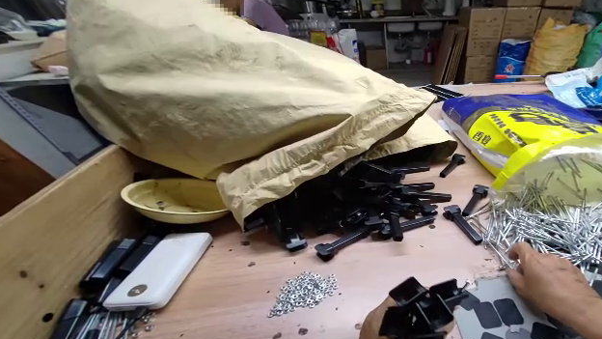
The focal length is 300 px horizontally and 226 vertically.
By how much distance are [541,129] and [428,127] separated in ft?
0.80

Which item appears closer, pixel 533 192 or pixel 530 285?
pixel 530 285

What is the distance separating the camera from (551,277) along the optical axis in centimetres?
27.1

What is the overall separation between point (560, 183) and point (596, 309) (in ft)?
1.27

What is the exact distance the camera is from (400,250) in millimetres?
463

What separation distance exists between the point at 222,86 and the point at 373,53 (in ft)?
11.64

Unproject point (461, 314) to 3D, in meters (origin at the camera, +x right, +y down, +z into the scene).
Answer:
(0.195, 0.244, 0.337)

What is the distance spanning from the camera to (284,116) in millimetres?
468

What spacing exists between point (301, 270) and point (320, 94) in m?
0.35

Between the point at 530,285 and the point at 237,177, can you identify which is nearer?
the point at 530,285

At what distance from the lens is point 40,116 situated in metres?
1.99

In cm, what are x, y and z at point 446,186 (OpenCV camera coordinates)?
(29.2, 4.7, 57.0)

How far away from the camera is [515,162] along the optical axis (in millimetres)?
419

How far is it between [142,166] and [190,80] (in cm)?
24.8

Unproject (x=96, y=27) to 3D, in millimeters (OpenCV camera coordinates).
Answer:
(-290, -286, 595)

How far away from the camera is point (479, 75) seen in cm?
238.9

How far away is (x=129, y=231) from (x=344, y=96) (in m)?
0.45

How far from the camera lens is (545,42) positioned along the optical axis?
1644 mm

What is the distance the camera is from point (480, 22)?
199.7 cm

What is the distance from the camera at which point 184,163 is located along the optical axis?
2.006 ft
